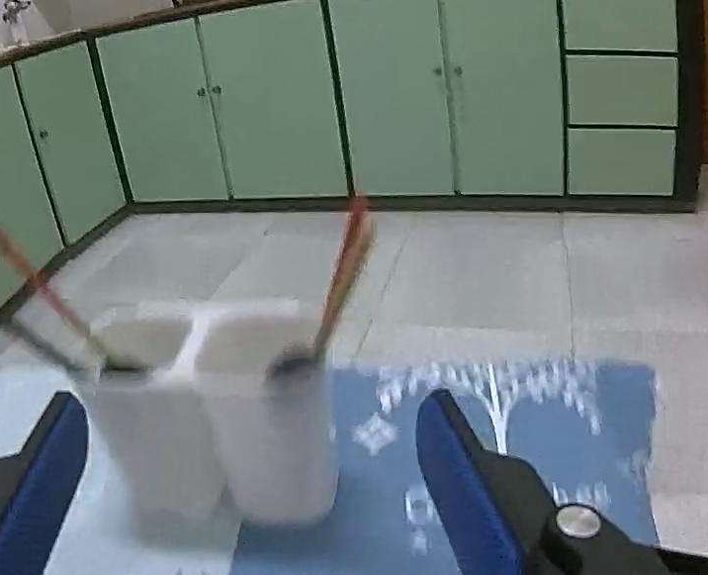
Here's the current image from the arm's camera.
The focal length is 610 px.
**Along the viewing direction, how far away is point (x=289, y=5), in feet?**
About 5.9 ft.

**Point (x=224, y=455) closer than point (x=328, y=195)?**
Yes.

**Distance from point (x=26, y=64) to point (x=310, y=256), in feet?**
About 3.8 ft.

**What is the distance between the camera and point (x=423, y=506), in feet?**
About 1.2 ft.

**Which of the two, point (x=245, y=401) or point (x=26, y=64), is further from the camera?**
Point (x=26, y=64).

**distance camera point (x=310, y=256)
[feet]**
About 6.1 ft.

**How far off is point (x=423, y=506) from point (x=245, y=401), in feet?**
About 0.5 ft.

